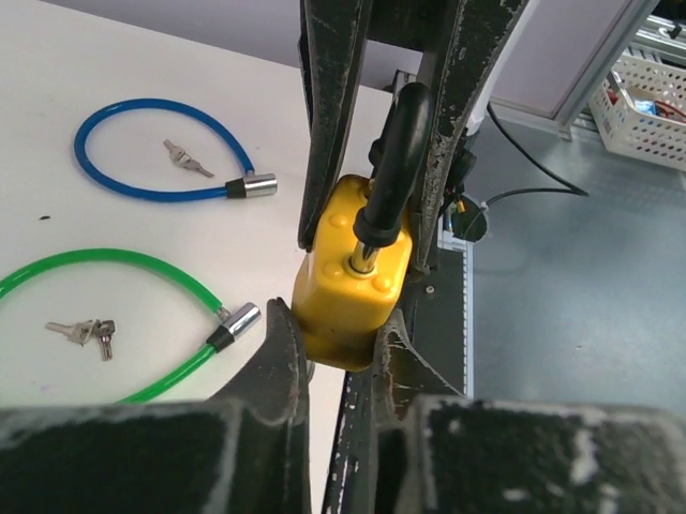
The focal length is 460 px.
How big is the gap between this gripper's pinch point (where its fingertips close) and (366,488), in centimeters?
30.5

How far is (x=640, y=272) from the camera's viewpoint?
0.61 metres

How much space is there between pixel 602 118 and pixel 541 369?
0.51 meters

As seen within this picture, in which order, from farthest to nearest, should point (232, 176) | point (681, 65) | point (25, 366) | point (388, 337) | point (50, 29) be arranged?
point (681, 65), point (50, 29), point (232, 176), point (25, 366), point (388, 337)

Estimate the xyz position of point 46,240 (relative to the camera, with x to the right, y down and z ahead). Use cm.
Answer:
(-31.2, -1.8, 48.6)

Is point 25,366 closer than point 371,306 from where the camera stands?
No

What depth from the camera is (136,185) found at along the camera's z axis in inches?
21.64

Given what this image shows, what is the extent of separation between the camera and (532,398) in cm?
47.4

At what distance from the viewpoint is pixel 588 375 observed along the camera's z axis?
0.50 m

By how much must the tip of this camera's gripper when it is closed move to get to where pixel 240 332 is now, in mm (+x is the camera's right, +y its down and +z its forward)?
(-100, 55, 300)

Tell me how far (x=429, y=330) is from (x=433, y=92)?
40.9 cm

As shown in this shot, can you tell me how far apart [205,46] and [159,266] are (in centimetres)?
43.3

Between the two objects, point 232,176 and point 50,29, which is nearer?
point 232,176

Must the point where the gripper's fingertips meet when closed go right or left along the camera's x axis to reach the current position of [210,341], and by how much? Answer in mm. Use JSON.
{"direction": "left", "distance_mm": 126}

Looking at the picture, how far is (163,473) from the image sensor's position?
0.129 feet

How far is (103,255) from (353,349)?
1.430 ft

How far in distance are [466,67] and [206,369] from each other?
39.1 cm

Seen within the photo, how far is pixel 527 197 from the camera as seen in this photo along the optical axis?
0.66 meters

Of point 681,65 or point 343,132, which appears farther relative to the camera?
point 681,65

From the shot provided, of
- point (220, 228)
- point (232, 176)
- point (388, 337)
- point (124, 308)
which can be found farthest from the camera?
point (232, 176)

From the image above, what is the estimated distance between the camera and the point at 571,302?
1.842 ft

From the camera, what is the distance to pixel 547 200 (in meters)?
0.67

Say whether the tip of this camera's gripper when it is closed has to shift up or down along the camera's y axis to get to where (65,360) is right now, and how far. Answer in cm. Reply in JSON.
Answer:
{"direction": "down", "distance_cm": 7.5}

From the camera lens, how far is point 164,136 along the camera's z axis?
60.5cm

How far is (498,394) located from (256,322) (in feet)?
0.85

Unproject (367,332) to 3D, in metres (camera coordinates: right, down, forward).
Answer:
(0.006, 0.020, 0.121)

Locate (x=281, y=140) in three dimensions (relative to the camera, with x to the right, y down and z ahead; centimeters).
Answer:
(-8.5, -16.1, 64.0)
